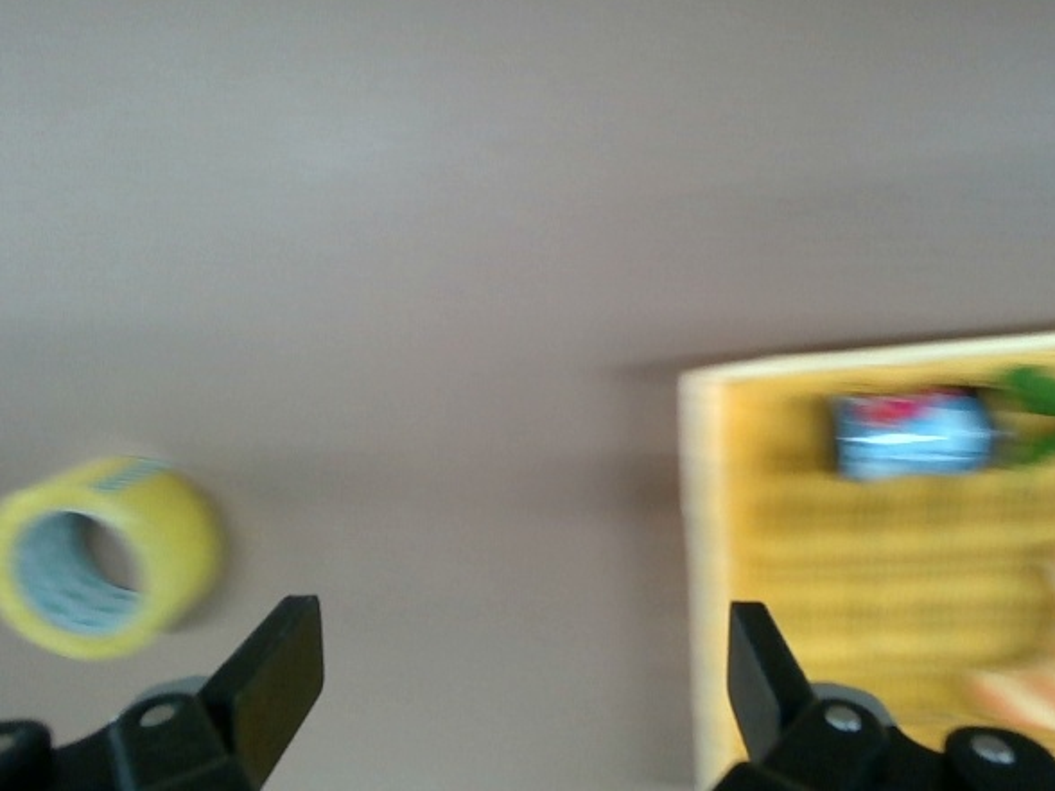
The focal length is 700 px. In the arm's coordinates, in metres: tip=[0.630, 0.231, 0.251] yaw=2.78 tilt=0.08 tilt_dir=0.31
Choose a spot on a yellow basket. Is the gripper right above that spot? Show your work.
Yellow basket: at (903, 585)
Going straight down, the gripper lands at: (581, 396)
Error right in the picture ≈ 0.195 m
Error up in the picture ≈ -0.118 m
Picture right, in the arm's axes = (cos(yaw), sin(yaw)) = (cos(2.78), sin(2.78)) = (-0.935, 0.354)
Picture up, in the arm's axes = (-sin(yaw), cos(yaw)) = (-0.354, -0.935)
Move = error right × picture right + error up × picture up = 0.195 × (-0.935, 0.354) + (-0.118) × (-0.354, -0.935) = (-0.141, 0.179) m
Goal = tip + move = (0.630, 0.231) + (-0.141, 0.179) = (0.489, 0.410) m
Length of the move = √((-0.141)² + 0.179²) = 0.228 m
Lined up (within 0.02 m)? 0.228 ≥ 0.02, so no
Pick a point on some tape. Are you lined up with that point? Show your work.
Tape: at (61, 603)
Going straight down, the gripper lands at: (581, 396)
Error right in the picture ≈ -0.313 m
Error up in the picture ≈ -0.123 m
Picture right, in the arm's axes = (cos(yaw), sin(yaw)) = (cos(2.78), sin(2.78)) = (-0.935, 0.354)
Picture up, in the arm's axes = (-sin(yaw), cos(yaw)) = (-0.354, -0.935)
Move = error right × picture right + error up × picture up = -0.313 × (-0.935, 0.354) + (-0.123) × (-0.354, -0.935) = (0.336, 0.004) m
Goal = tip + move = (0.630, 0.231) + (0.336, 0.004) = (0.966, 0.235) m
Length of the move = √(0.336² + 0.004²) = 0.336 m
Lined up (within 0.02 m)? 0.336 ≥ 0.02, so no
